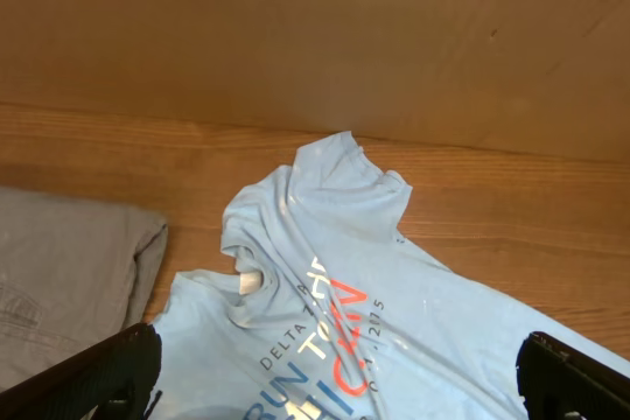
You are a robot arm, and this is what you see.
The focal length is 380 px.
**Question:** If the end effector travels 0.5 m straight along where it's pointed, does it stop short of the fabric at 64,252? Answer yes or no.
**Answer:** No

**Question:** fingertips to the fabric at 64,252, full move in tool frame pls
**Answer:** Left by 11.3 in; down by 5.3 in; forward by 10.1 in

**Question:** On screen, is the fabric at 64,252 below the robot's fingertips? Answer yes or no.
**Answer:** No

